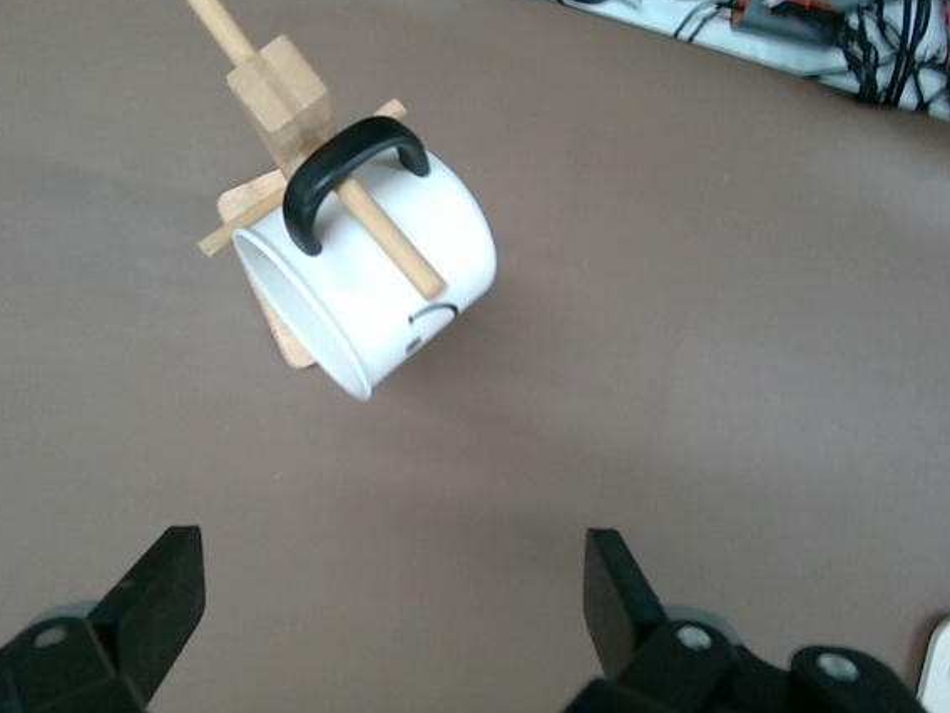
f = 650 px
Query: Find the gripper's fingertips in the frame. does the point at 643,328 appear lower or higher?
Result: higher
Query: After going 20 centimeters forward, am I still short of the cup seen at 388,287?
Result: no
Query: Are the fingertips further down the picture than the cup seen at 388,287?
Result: yes
